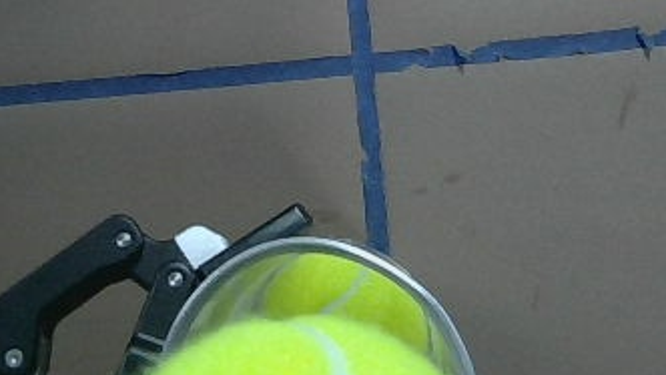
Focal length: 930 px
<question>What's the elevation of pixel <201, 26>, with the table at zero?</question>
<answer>0 millimeters</answer>
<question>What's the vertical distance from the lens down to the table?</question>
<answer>439 millimeters</answer>
